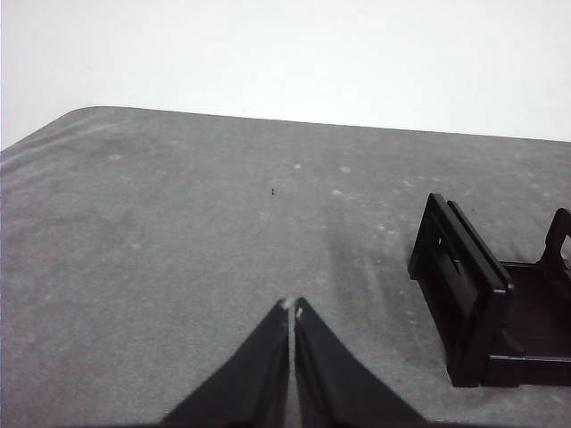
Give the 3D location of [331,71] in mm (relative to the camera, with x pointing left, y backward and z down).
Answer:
(-66, -687, -242)

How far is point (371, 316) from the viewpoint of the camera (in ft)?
1.026

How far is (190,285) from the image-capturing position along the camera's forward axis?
328 mm

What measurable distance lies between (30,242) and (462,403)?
36.9 cm

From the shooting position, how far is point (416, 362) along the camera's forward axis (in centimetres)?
27.6

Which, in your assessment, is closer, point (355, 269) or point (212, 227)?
point (355, 269)

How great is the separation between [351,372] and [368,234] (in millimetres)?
342

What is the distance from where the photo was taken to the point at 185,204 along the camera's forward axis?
1.451 feet

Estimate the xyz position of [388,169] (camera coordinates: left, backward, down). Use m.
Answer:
(-0.136, -0.570, -0.063)

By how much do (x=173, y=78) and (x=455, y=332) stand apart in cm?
61.5

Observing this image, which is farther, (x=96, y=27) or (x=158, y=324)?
(x=96, y=27)

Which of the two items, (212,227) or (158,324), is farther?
(212,227)

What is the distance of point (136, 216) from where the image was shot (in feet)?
1.361

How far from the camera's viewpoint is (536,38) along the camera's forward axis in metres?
0.653

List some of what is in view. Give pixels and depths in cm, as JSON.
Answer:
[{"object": "rack", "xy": [474, 299], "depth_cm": 25.5}]

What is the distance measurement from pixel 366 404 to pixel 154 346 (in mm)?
235

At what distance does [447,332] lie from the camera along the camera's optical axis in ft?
0.948

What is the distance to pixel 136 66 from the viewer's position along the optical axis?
690 millimetres
